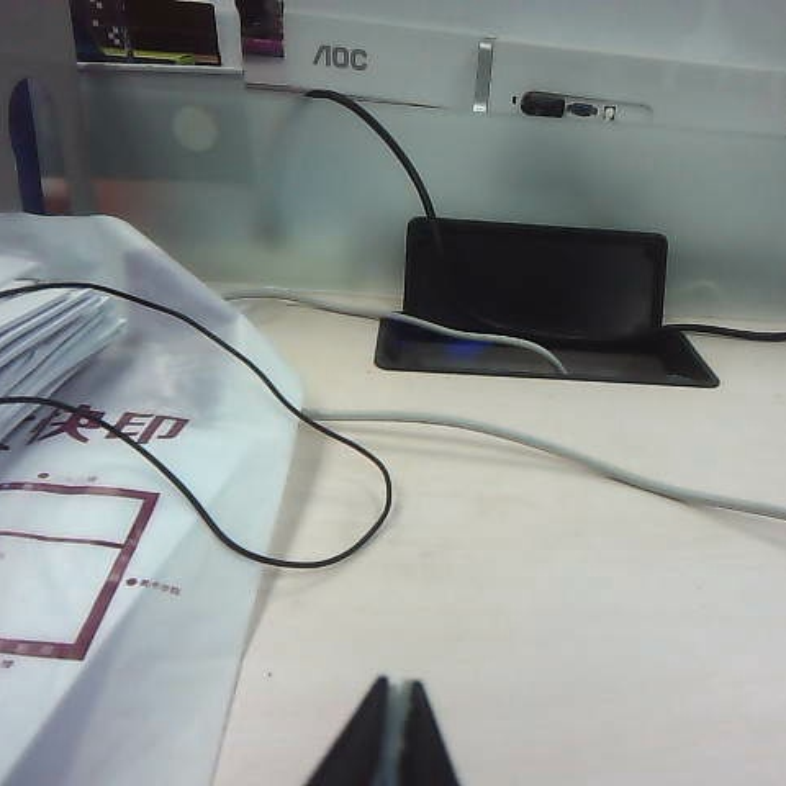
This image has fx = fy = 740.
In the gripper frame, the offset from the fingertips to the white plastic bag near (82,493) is 171 mm to the left, 126 mm down and 211 mm forward.
